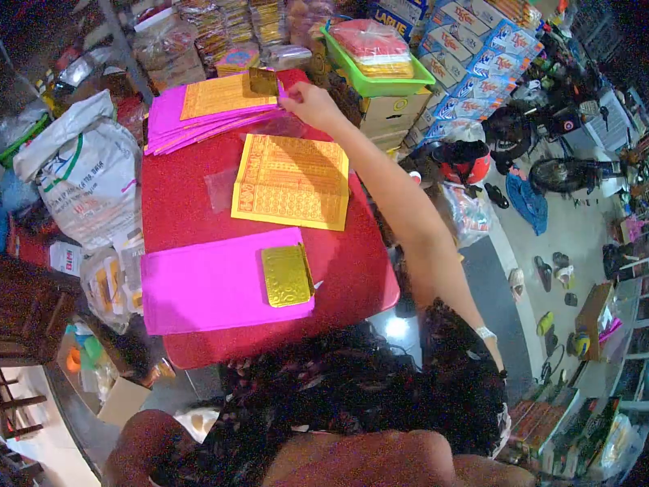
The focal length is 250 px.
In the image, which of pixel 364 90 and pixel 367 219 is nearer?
pixel 367 219

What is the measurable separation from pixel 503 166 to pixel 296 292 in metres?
1.72

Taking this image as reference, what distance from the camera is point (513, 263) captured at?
121.1 centimetres

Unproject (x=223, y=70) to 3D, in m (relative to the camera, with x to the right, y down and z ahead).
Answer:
(-0.402, -0.706, 0.775)

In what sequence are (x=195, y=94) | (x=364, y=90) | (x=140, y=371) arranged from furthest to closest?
1. (x=140, y=371)
2. (x=364, y=90)
3. (x=195, y=94)

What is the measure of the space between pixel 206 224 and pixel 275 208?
13.1cm

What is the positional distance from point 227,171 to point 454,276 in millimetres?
425

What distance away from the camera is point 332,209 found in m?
0.44

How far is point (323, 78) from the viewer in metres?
0.80

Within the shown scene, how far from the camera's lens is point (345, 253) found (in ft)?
1.42

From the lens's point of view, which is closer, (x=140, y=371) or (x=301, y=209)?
(x=301, y=209)

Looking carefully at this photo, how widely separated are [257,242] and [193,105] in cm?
33.4

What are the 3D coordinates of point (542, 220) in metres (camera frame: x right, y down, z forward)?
(1.672, -0.189, 1.361)

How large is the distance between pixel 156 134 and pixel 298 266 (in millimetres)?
414

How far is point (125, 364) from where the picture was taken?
2.194 ft

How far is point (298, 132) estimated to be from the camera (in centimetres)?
47.1

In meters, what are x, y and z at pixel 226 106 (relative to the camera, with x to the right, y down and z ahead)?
(-0.196, -0.278, 0.423)

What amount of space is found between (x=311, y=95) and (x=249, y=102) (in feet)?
0.50

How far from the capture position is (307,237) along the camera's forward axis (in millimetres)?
437

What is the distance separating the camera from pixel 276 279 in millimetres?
376

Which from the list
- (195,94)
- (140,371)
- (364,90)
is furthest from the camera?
(140,371)

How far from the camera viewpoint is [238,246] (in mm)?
402
